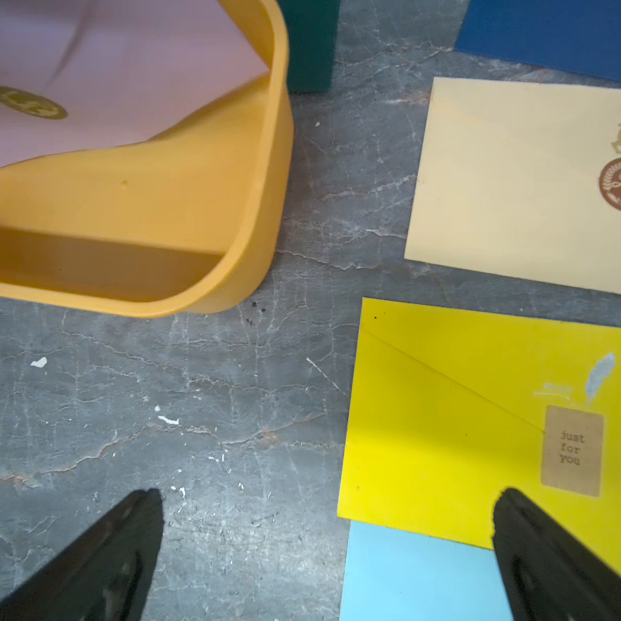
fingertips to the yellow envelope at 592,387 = 6.2 inches
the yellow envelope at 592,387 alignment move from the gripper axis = right: 5.3 inches, down: 0.9 inches
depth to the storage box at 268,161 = 5.7 inches
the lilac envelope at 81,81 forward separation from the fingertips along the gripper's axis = 6.0 inches
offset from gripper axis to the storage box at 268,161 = left: 1.0 inches, up: 2.9 inches
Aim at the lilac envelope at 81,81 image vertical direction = up
